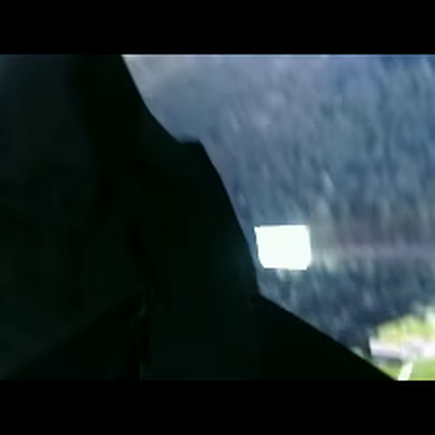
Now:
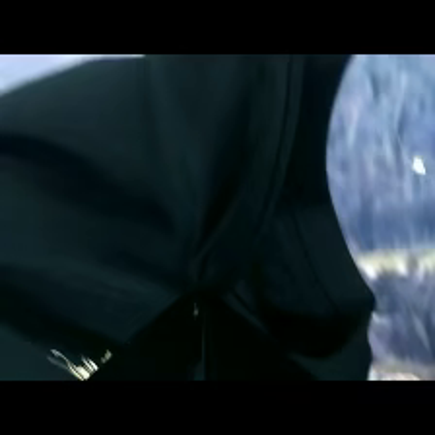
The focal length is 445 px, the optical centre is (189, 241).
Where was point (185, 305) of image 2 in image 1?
on the gripper
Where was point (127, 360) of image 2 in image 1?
on the gripper
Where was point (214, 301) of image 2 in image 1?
on the gripper
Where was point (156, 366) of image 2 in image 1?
on the gripper
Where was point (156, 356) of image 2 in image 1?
on the gripper
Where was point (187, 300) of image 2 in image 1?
on the gripper
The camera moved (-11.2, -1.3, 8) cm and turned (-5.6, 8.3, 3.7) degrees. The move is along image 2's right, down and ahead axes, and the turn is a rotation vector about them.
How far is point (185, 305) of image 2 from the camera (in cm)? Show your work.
Same point in image 1: it moves with the camera, so can't triangulate
Depth by eye ≈ 14.8 cm
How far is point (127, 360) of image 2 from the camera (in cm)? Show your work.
Same point in image 1: it moves with the camera, so can't triangulate
Depth by eye ≈ 10.8 cm
